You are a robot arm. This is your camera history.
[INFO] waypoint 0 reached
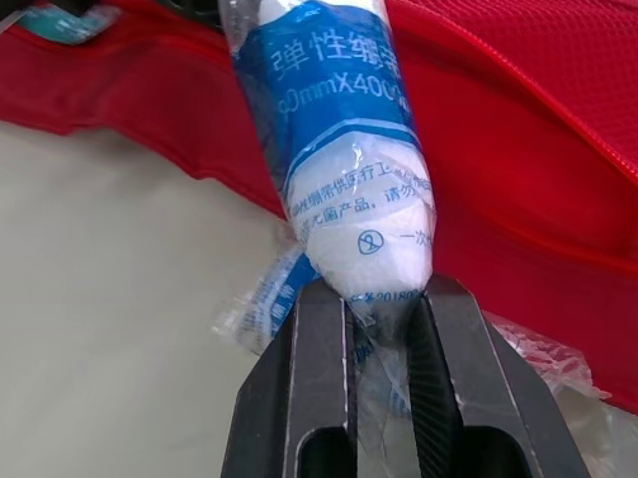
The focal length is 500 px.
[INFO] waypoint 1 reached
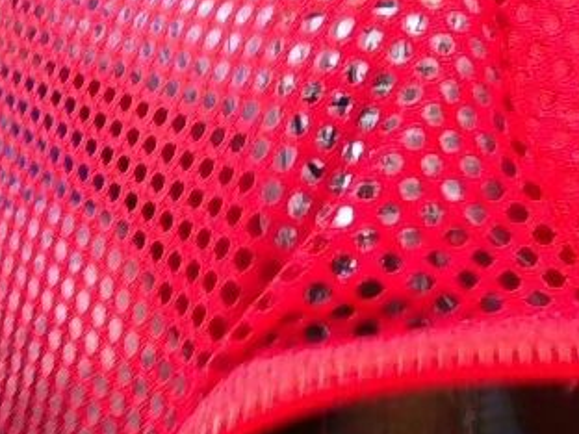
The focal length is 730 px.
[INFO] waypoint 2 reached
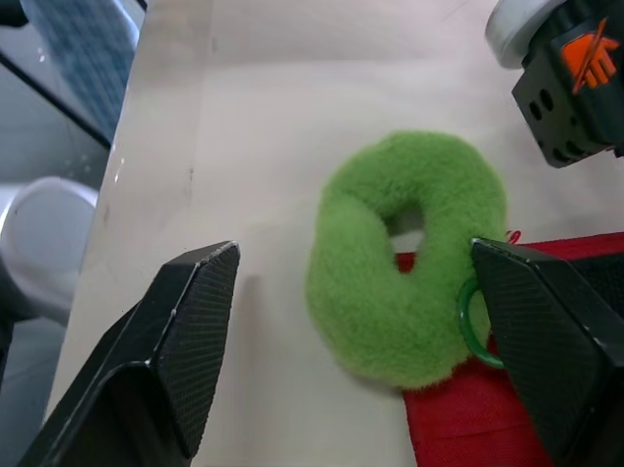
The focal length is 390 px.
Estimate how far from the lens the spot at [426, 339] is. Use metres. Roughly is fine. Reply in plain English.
0.10 meters from the camera.
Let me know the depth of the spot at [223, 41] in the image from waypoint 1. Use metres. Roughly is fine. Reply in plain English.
That's 0.10 meters.
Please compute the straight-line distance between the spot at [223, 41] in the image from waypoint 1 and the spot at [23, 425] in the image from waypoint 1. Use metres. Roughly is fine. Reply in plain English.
The distance is about 0.06 meters.
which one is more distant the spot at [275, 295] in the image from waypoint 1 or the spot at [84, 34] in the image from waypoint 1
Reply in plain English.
I'd go with the spot at [84, 34] in the image from waypoint 1.
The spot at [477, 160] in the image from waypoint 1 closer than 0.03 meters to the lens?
no
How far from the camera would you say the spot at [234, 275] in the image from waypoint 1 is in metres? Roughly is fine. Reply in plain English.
0.09 meters, roughly.
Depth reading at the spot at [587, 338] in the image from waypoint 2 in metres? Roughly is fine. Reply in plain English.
About 0.06 meters.
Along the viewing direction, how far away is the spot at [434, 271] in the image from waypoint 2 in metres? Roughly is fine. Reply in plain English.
0.11 meters, roughly.
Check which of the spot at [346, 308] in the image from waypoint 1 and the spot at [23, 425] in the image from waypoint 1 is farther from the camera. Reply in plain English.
The spot at [23, 425] in the image from waypoint 1 is further.
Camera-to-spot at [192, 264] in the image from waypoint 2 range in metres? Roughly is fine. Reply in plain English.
About 0.07 meters.
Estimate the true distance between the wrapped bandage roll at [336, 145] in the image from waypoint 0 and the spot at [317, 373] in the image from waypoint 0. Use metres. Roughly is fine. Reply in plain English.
I get 0.04 meters.
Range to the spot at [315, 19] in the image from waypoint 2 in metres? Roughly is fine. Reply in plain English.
Estimated at 0.19 meters.
